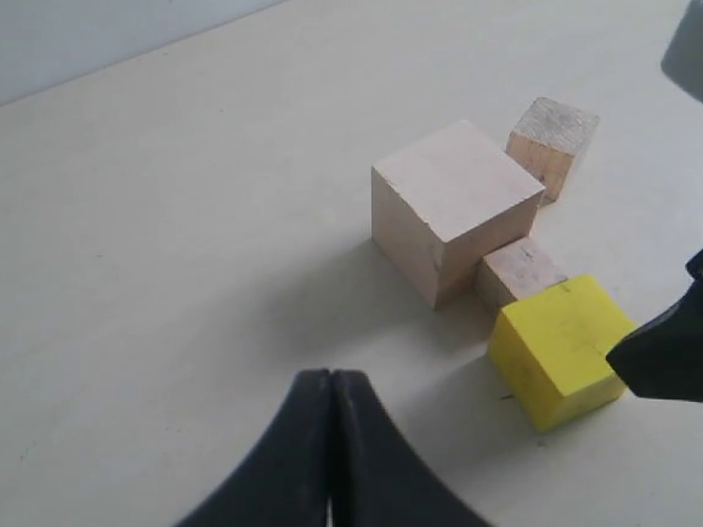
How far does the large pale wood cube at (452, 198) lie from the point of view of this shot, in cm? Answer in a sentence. The large pale wood cube at (452, 198) has a depth from the camera of 37.3 centimetres.
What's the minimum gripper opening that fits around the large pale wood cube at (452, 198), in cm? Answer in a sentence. The true width of the large pale wood cube at (452, 198) is 10.6 centimetres.
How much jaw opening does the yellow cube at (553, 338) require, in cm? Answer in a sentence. For the yellow cube at (553, 338), the width is 8.2 centimetres.
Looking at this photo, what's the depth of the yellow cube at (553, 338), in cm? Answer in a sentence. The camera sees the yellow cube at (553, 338) at a depth of 33.7 centimetres.
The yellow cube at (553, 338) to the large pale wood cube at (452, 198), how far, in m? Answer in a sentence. The yellow cube at (553, 338) and the large pale wood cube at (452, 198) are 0.102 metres apart.
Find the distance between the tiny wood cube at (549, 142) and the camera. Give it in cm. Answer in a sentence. In camera coordinates, the tiny wood cube at (549, 142) has a depth of 44.0 centimetres.
